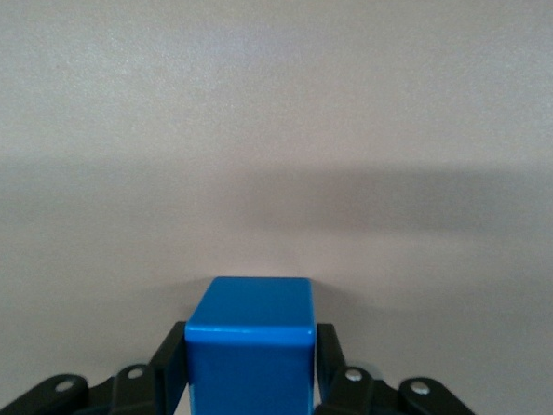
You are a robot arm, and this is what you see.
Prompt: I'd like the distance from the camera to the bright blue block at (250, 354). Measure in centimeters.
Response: About 13.5 cm from the camera.

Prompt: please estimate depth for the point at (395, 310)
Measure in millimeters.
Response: Around 181 mm.

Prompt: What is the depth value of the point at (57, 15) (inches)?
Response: 6.3 in or so.

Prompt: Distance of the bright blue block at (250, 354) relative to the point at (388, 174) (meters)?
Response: My estimate is 0.100 m.

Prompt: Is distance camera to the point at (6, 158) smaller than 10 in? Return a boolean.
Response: True

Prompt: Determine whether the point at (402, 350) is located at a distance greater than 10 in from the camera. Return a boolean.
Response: False

